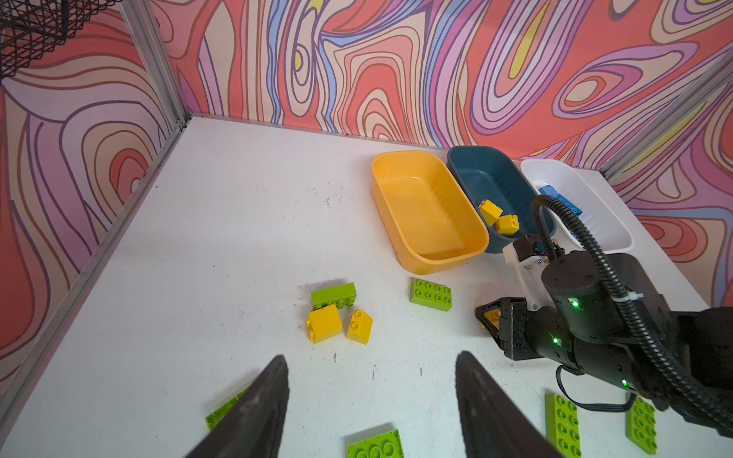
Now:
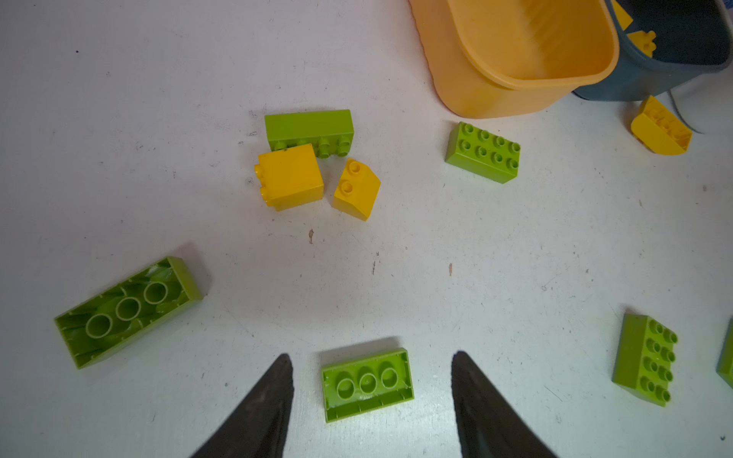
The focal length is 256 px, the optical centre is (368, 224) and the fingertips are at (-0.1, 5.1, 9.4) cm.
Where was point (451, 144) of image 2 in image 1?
[411, 291]
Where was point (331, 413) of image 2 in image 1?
out of view
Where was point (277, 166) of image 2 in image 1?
[318, 318]
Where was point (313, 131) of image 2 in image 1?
[335, 296]
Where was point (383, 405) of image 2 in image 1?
out of view
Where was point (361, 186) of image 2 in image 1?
[362, 324]
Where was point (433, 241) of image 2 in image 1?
[408, 353]
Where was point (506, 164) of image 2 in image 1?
[444, 301]
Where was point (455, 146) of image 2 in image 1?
[413, 293]
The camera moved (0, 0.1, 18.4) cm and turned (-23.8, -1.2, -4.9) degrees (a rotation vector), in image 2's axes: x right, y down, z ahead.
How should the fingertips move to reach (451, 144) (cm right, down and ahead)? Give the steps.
Match in image 1: (411, 291)
Lens distortion: small, but non-square pixels can throw off triangulation
Estimated depth ≈ 24.1 cm
Right of the camera ≈ 7.7 cm
Down from the camera ≈ -7.1 cm
Offset = (right, down, depth) - fingertips = (7.7, -7.1, 24.1) - (-0.1, 5.1, 9.4) = (7.8, -12.2, 14.7) cm
Between the fingers? no
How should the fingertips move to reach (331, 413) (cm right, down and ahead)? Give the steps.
Match in image 1: out of view, so can't triangulate
Estimated depth ≈ 17.5 cm
Right of the camera ≈ -2.5 cm
Down from the camera ≈ 12.1 cm
Offset = (right, down, depth) - fingertips = (-2.5, 12.1, 17.5) - (-0.1, 5.1, 9.4) = (-2.4, 7.0, 8.1) cm
Between the fingers? no
